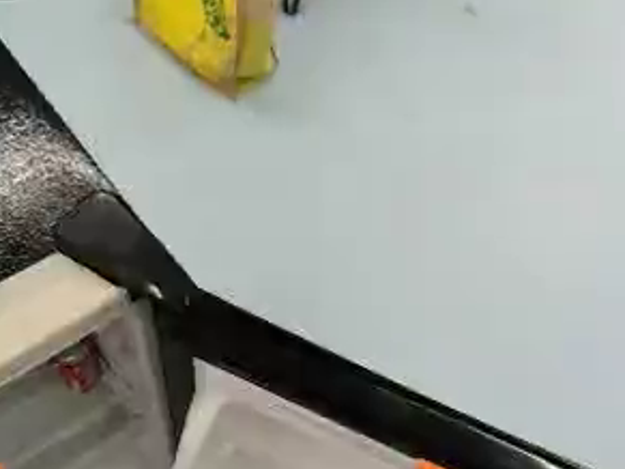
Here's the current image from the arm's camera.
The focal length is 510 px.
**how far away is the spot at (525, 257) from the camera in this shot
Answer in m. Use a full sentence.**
The spot at (525, 257) appears at a camera distance of 1.46 meters.

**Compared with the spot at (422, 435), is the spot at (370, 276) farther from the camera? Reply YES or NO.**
YES

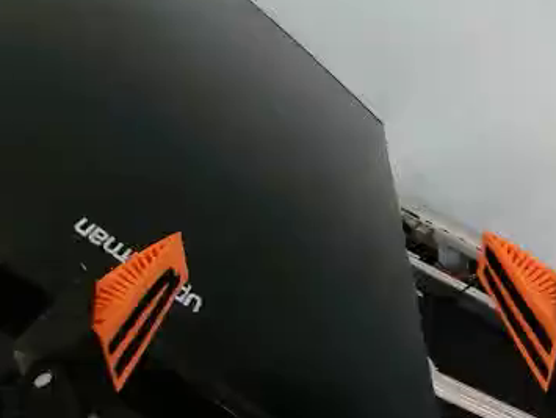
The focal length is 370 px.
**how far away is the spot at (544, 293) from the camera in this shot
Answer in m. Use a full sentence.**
The spot at (544, 293) appears at a camera distance of 0.13 meters.

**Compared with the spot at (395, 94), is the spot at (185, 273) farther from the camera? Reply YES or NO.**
NO

